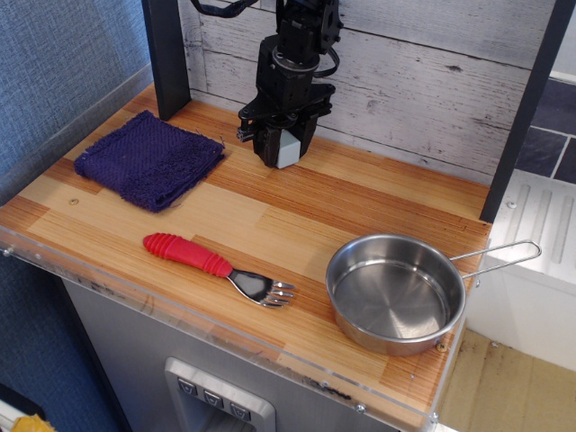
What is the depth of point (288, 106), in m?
0.478
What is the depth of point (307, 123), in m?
0.512
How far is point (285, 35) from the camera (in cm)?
43.5
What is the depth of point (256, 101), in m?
0.482
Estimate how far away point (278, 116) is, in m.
0.501
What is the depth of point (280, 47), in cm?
44.5
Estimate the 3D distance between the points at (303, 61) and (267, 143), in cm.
8.3
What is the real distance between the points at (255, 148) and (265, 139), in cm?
3.8
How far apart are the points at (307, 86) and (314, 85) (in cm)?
3.6
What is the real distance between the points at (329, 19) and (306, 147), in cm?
13.8
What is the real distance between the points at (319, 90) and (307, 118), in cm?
2.8
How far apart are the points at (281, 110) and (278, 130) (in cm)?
1.9
